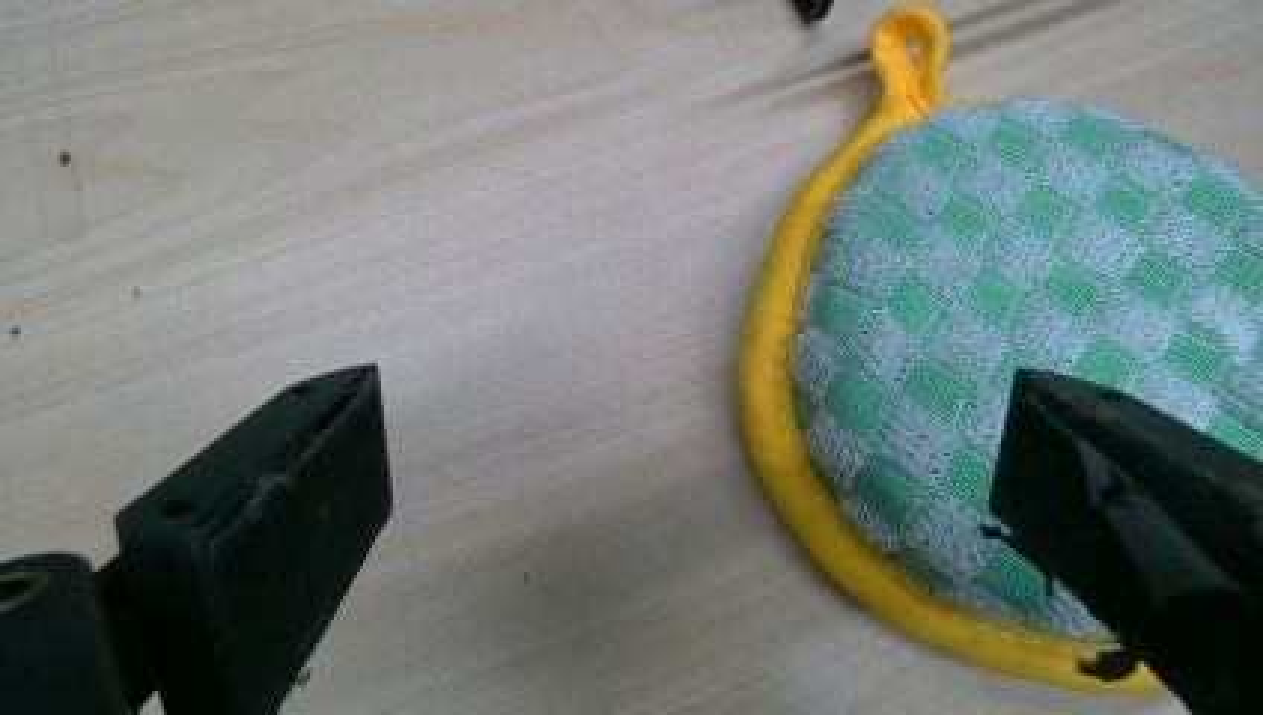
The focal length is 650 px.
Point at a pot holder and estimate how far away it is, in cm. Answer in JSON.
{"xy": [1011, 236], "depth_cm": 12.6}
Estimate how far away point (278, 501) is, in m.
0.07
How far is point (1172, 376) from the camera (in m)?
0.12
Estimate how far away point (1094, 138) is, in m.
0.13
